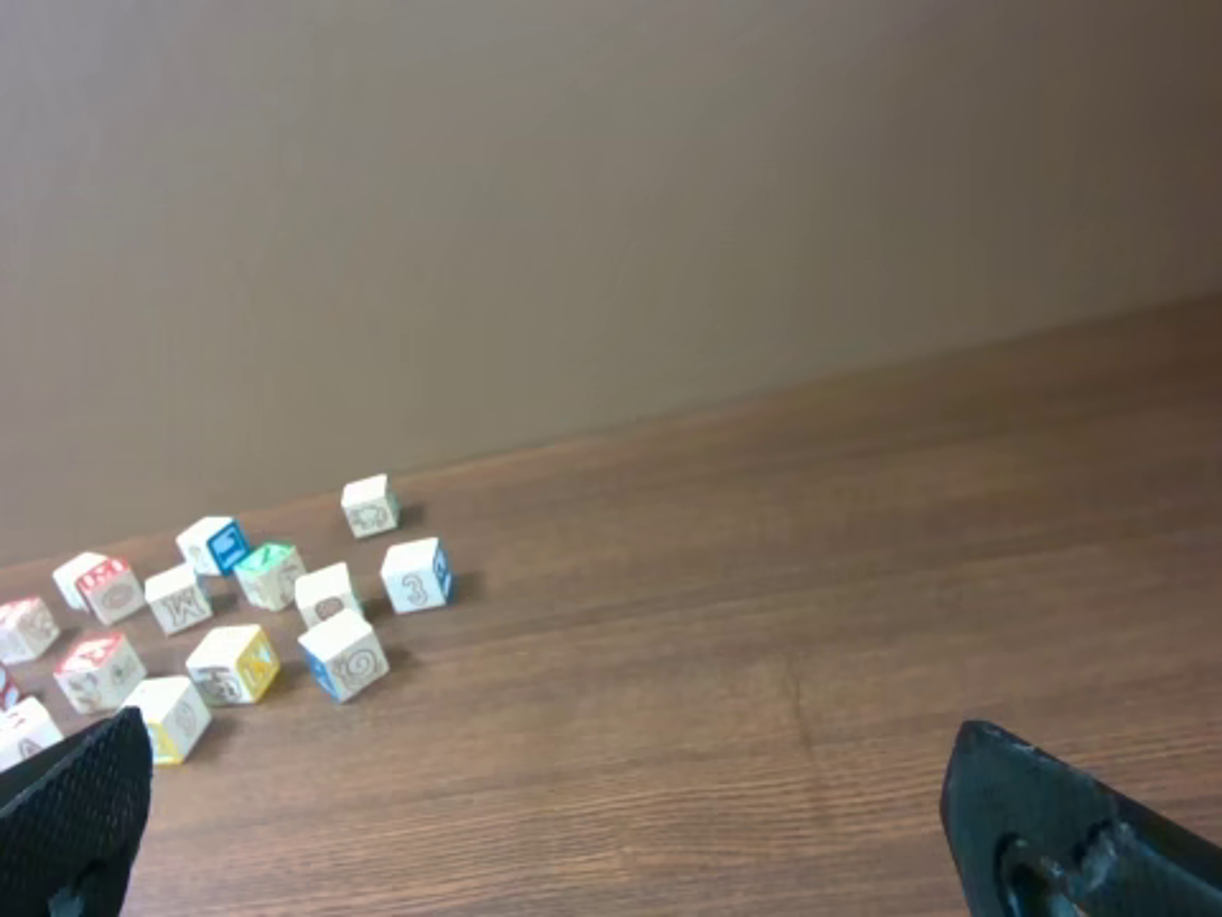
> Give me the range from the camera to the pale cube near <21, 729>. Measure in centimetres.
41 centimetres
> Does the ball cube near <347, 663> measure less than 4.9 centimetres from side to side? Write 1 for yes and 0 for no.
1
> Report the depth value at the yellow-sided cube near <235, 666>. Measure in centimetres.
42 centimetres
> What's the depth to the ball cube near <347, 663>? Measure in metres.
0.41 metres
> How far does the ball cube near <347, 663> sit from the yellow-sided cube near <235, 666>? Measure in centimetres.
6 centimetres
